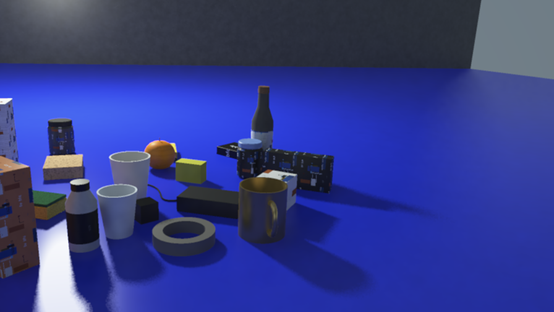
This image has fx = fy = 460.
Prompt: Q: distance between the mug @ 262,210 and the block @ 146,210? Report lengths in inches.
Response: 9.5 in

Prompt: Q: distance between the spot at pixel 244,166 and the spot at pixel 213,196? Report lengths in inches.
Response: 8.8 in

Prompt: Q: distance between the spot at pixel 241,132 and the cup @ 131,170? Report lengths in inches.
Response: 31.3 in

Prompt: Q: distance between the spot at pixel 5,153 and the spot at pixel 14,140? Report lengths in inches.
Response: 2.5 in

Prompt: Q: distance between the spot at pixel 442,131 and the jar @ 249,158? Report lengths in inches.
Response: 41.9 in

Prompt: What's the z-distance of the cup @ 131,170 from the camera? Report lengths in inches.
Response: 37.1 in

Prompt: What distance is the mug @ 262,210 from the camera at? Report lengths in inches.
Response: 32.5 in

